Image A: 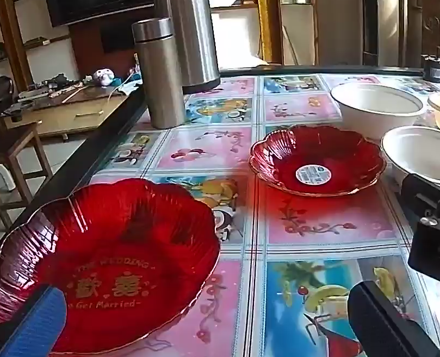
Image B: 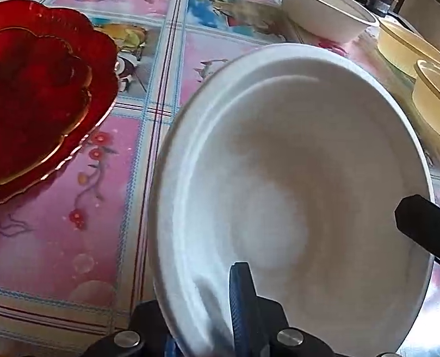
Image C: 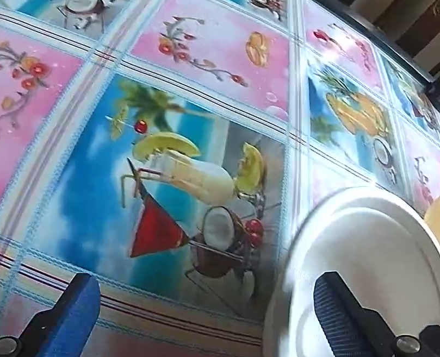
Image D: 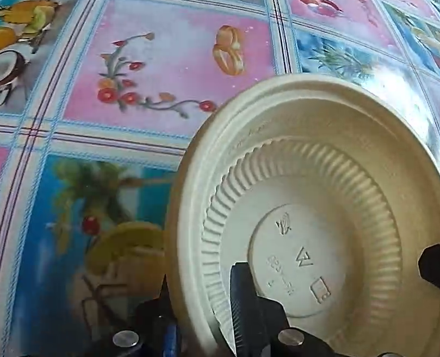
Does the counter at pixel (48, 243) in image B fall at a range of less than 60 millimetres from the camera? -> No.
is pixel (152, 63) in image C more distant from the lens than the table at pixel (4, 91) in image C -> Yes.
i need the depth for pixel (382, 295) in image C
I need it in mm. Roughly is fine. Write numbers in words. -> One hundred seventy-eight millimetres.
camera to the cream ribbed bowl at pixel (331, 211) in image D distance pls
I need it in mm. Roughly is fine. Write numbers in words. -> One hundred sixty-two millimetres.
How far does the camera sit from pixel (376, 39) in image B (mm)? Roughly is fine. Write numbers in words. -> Five hundred nine millimetres.
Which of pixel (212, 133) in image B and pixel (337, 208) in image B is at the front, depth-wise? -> Pixel (212, 133) in image B.
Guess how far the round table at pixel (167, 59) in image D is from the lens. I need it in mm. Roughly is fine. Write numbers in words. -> Two hundred three millimetres.
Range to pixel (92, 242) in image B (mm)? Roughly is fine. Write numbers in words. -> One hundred forty-eight millimetres.
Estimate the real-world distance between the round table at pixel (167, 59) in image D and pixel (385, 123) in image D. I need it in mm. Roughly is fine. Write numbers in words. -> One hundred thirty-five millimetres.
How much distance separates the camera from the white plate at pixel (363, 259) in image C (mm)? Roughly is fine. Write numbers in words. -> One hundred seventy-five millimetres.
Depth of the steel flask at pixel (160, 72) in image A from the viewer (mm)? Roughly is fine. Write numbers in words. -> Five hundred twenty-one millimetres.
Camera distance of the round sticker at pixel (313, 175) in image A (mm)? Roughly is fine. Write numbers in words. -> Three hundred ninety-four millimetres.
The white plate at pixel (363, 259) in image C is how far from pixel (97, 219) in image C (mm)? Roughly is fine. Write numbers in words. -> One hundred forty-five millimetres.
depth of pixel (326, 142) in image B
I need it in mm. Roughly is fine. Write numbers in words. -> One hundred forty-two millimetres.
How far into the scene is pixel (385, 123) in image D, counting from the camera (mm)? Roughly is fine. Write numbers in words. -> One hundred forty-six millimetres.
